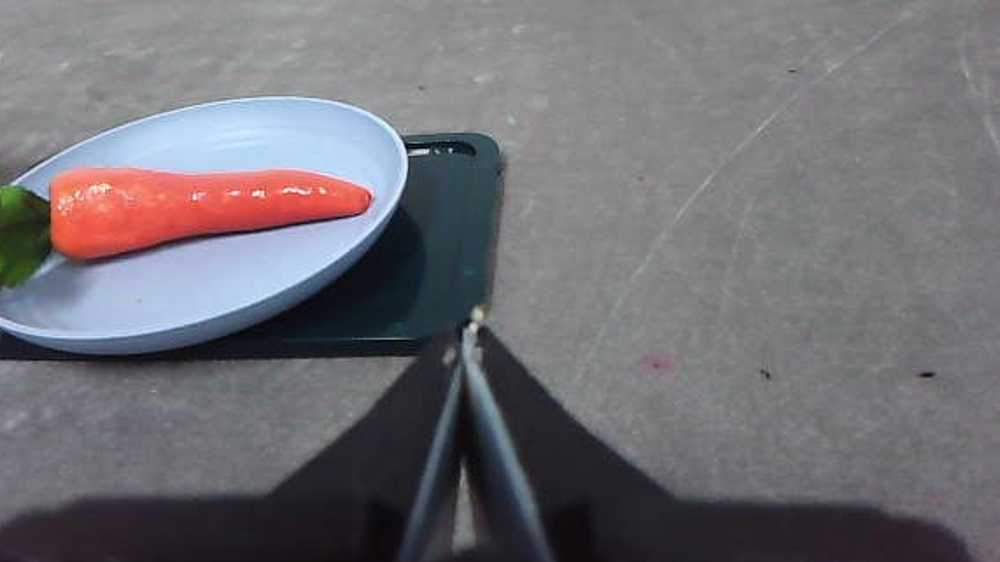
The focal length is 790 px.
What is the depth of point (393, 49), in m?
0.55
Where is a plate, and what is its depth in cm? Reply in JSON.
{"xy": [195, 291], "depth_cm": 33.2}
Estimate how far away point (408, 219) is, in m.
0.37
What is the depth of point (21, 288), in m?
0.34
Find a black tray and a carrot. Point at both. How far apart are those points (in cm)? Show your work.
Black tray: at (424, 273), depth ~ 33.1 cm
Carrot: at (105, 209), depth ~ 33.6 cm
Gap across the image ~ 13.8 cm
Depth gap = 33.6 - 33.1 = 0.5 cm
Distance = sqrt(gap across the image**2 + depth gap**2) = sqrt(13.8**2 + 0.5**2) = 13.8 cm
